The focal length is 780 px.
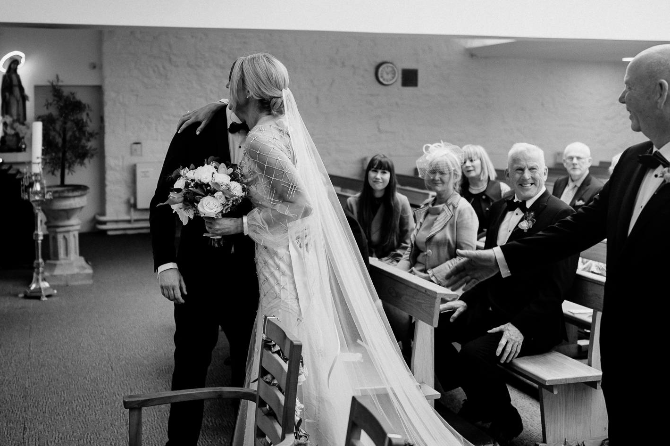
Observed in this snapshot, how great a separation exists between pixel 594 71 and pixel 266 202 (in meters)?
11.2

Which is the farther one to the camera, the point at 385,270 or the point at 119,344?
the point at 119,344

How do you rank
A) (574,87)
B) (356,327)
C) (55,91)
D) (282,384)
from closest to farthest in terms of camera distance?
1. (282,384)
2. (356,327)
3. (55,91)
4. (574,87)

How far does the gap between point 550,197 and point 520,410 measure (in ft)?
3.92

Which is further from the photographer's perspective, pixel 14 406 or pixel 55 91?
pixel 55 91

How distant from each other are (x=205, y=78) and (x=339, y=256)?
8.77m

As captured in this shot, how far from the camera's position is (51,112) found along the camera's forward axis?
10569 millimetres

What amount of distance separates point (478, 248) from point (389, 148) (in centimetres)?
748

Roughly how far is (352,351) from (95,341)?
10.3 ft

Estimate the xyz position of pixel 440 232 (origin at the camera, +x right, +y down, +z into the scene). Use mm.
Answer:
(597, 55, 4418)

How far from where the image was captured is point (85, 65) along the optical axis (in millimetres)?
10788

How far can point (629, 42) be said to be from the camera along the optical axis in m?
6.73

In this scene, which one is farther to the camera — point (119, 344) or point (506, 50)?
point (506, 50)

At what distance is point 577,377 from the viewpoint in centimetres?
335

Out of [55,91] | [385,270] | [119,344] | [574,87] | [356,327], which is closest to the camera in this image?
[356,327]

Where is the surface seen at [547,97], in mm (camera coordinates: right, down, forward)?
(3437, -2025, 12663)

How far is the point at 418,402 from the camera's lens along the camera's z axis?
2745 mm

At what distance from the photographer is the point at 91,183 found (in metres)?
11.1

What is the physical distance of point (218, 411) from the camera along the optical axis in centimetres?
397

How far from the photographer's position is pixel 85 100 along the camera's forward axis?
10952 mm

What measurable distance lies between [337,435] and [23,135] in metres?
8.03

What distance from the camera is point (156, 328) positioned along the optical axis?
18.9ft

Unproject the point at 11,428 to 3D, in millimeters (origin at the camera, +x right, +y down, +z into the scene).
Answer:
(-1555, 986, 3702)
